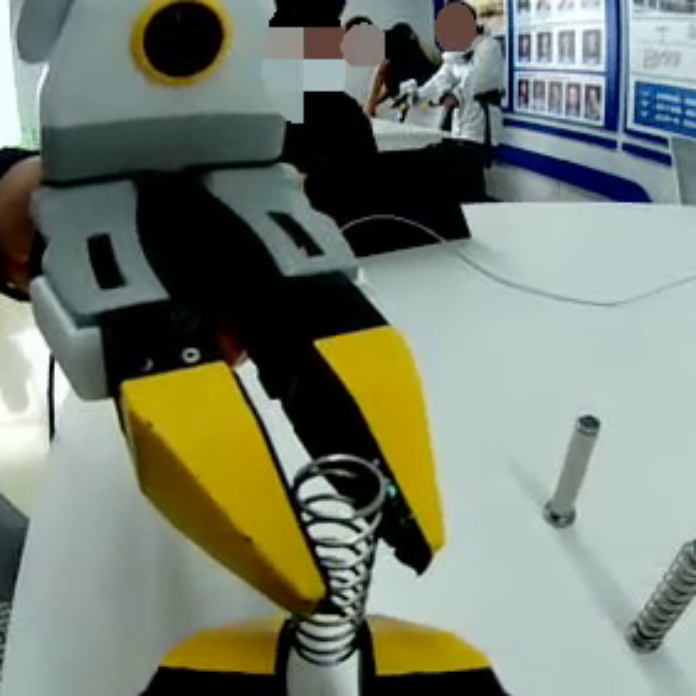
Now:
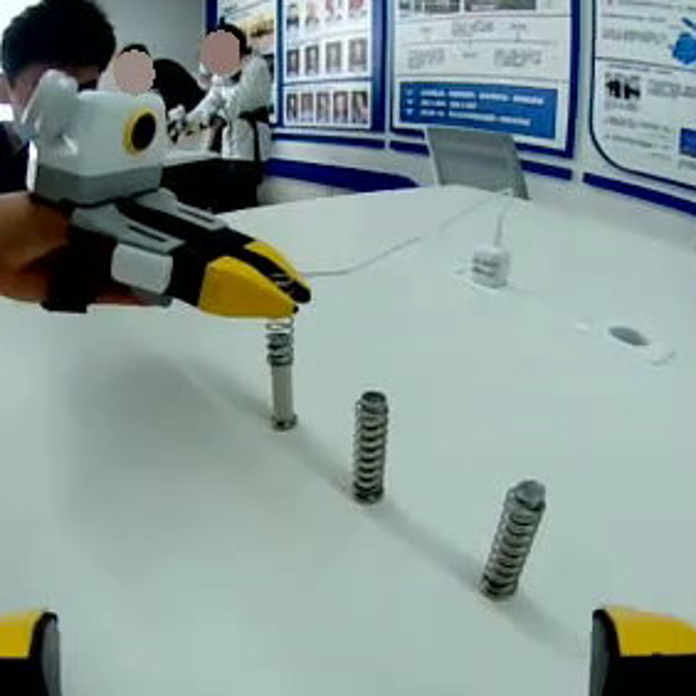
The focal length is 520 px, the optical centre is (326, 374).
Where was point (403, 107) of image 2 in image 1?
[637, 108]
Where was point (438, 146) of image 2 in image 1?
[682, 160]
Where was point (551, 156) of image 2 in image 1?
out of view
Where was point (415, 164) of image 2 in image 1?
[650, 171]
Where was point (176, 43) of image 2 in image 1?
[403, 15]
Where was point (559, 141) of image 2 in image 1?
out of view
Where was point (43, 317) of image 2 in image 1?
hidden
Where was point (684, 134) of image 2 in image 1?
out of view
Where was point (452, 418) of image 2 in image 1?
out of view
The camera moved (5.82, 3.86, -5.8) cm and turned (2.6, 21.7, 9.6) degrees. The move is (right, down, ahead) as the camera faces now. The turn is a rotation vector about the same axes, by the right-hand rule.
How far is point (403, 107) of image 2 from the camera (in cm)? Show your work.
In image 1: (637, 108)
Lens distortion: too large to triangulate
Depth ≈ 267.4 cm
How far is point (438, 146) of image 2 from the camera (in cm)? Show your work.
In image 1: (682, 160)
Lens distortion: too large to triangulate
Depth ≈ 165.9 cm
